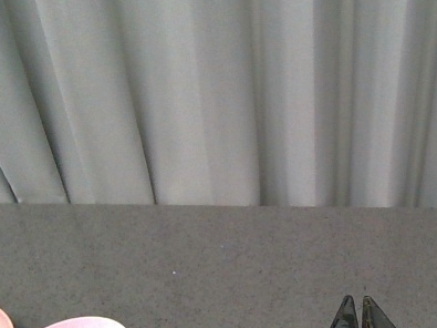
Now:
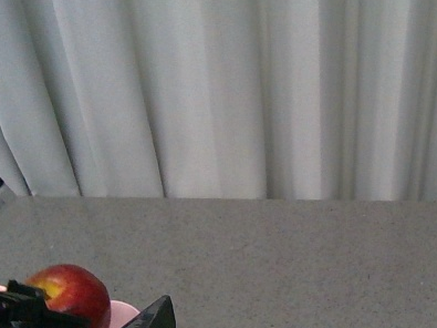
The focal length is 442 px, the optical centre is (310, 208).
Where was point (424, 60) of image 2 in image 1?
[421, 64]
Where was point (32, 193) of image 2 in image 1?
[18, 200]
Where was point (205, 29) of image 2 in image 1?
[195, 31]
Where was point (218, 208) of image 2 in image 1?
[210, 215]
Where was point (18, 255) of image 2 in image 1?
[1, 265]
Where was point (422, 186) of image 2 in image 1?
[418, 192]
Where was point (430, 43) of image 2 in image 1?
[428, 47]
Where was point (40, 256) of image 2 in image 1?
[25, 267]
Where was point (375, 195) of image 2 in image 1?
[371, 202]
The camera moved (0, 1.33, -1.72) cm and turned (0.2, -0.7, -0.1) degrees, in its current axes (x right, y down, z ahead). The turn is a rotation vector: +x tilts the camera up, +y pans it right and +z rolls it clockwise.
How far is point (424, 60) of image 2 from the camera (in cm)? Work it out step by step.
Same point in image 1: (421, 64)
Lens distortion: small
Without the rotation = (421, 64) rotated by (-0.2, 0.7, 0.1) degrees = (427, 65)
Disparity in y = 65 - 60 = 5 px, too small to triangulate
Depth ≈ 65.7 cm
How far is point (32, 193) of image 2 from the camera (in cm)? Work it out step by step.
Same point in image 1: (18, 200)
Lens distortion: small
Without the rotation = (18, 200) rotated by (-0.2, 0.7, 0.1) degrees = (26, 201)
Disparity in y = 201 - 193 = 8 px, too small to triangulate
Depth ≈ 75.2 cm
